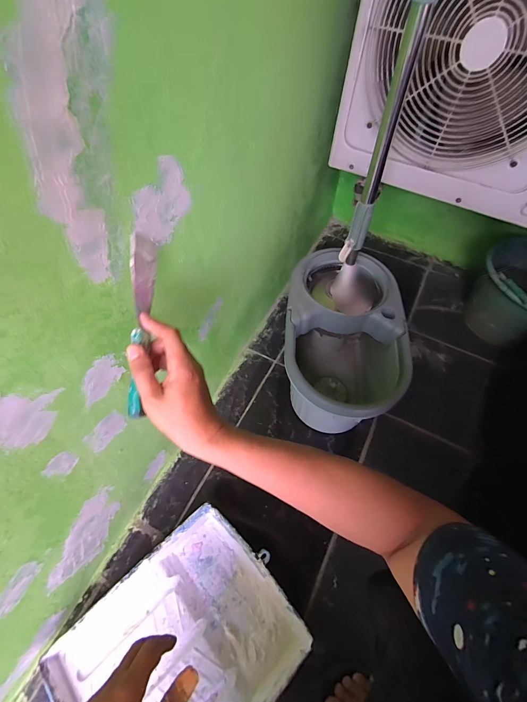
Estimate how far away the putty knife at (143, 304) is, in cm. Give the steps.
Opposite edges: (144, 235), (140, 417)
Real span parallel to the image plane ~ 20.8 cm
Span in pixels = sqrt((144 - 140)**2 + (417 - 235)**2) = 182 px
Focal length ~ 310 px
Depth = focal length * real span / span in pixels = 310 * 20.8 / 182 = 35.4 cm
